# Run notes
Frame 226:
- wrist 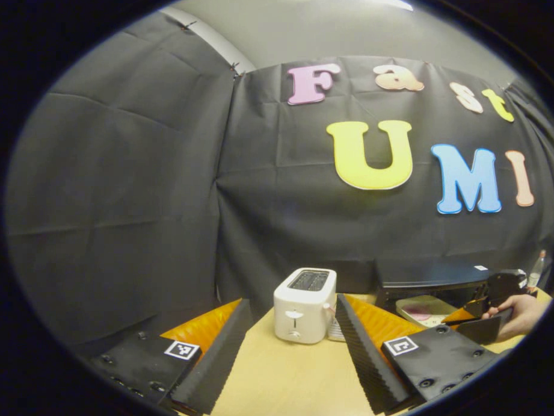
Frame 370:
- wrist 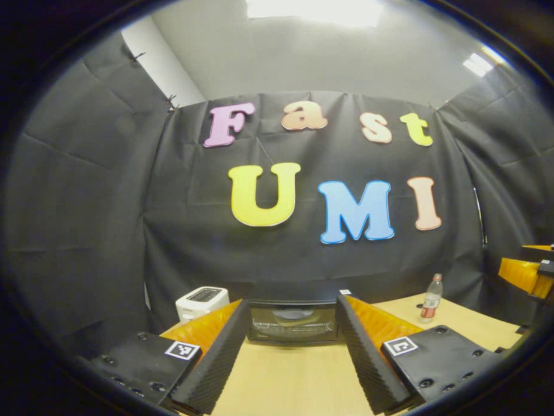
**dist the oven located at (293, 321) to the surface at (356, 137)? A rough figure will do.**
Roughly 102 centimetres.

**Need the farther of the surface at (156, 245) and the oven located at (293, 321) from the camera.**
The surface at (156, 245) is the farther one.

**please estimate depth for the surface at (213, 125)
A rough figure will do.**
Somewhere near 111 centimetres.

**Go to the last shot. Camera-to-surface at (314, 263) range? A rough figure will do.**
Close to 81 centimetres.

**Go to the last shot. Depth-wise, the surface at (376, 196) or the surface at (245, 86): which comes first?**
The surface at (376, 196).

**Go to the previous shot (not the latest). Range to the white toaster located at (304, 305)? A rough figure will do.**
I'd say 36 centimetres.

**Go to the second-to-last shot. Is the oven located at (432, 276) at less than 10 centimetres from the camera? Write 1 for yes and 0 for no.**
0

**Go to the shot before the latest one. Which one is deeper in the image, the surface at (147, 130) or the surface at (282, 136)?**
Probably the surface at (282, 136).

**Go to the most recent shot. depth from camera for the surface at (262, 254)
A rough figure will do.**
It's 85 centimetres away.

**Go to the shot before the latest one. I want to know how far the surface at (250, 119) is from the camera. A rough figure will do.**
Somewhere near 93 centimetres.

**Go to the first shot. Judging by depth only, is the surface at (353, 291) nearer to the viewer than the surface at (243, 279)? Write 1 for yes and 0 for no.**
1

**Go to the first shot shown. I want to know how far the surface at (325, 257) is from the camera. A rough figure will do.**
Roughly 71 centimetres.

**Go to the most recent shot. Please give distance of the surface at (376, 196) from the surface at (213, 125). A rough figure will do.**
Estimated: 109 centimetres.

